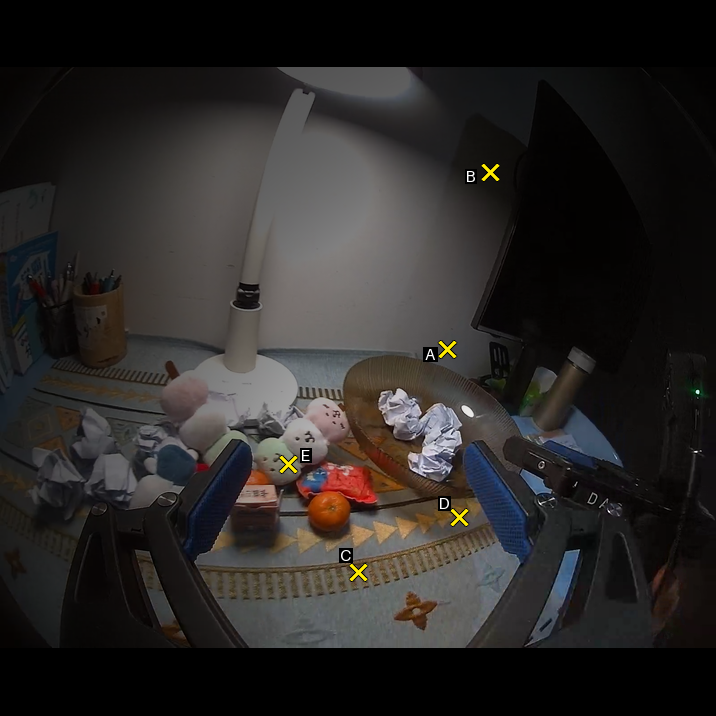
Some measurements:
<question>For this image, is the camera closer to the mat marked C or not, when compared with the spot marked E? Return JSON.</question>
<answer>{"value": true}</answer>
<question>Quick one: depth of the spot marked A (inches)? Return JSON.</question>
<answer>{"value_in": 22.6}</answer>
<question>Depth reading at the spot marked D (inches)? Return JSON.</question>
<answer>{"value_in": 11.0}</answer>
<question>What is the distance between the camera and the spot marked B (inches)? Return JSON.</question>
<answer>{"value_in": 15.0}</answer>
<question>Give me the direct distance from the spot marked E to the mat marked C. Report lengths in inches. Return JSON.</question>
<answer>{"value_in": 5.0}</answer>
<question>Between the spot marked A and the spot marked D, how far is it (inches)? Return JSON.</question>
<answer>{"value_in": 14.7}</answer>
